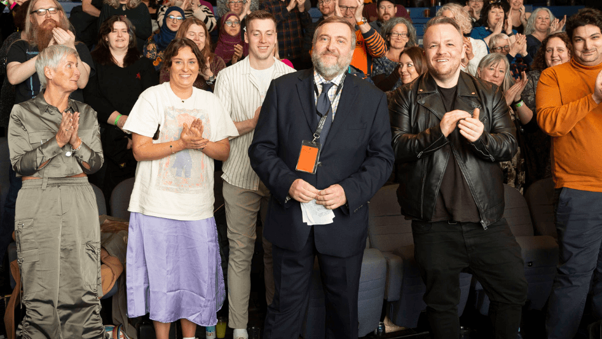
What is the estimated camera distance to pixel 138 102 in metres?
2.47

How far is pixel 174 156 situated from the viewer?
2.49 meters

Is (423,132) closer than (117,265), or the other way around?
(423,132)

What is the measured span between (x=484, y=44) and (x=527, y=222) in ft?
4.93

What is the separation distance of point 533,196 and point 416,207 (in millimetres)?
1398

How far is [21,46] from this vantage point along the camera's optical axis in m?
3.04

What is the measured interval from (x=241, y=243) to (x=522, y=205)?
5.59 ft

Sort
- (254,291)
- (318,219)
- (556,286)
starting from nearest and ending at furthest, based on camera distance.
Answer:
(318,219), (556,286), (254,291)

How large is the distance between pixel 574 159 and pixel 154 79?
2295 millimetres

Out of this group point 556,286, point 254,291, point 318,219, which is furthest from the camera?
point 254,291

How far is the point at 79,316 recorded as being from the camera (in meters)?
2.37

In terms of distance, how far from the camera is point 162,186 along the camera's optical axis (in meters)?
2.48

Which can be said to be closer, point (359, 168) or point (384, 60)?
point (359, 168)

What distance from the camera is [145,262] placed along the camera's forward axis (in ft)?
8.37

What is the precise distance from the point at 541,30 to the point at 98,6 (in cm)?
360

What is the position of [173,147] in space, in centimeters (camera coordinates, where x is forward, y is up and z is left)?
(238, 9, 55)

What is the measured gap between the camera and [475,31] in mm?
4715

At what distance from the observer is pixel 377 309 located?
283cm

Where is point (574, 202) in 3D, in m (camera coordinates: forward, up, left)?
(2.40, -0.14, -1.15)

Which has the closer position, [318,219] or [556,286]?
[318,219]

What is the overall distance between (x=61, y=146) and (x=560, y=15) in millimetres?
7888

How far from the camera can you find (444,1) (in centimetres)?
987

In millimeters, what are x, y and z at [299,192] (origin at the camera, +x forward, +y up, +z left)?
(2016, -81, 6)
